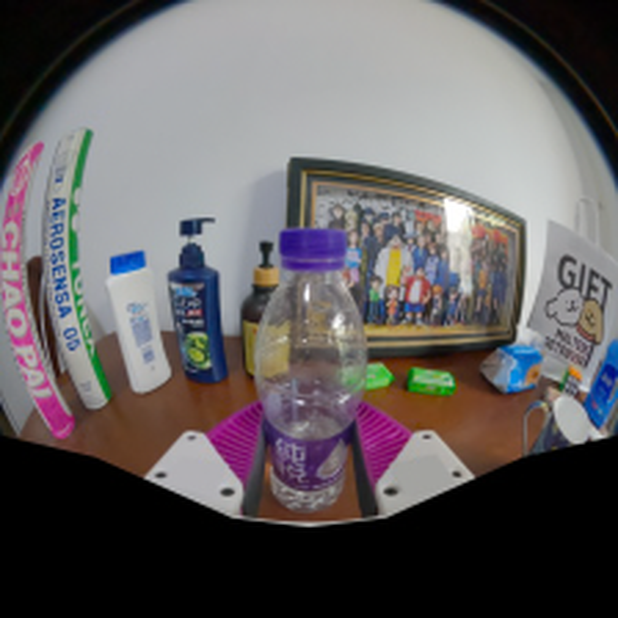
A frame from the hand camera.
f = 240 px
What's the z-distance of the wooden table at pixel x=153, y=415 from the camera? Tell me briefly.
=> Looks like 24.9 cm.
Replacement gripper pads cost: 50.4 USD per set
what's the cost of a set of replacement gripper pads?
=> A set of replacement gripper pads costs 50.4 USD.
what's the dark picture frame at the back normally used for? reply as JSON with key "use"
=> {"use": "displaying a photo or picture"}
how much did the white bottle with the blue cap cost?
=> Can't tell the price of that bottle from the photo.
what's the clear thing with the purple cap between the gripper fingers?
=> It's a clear plastic drink bottle with a purple label.
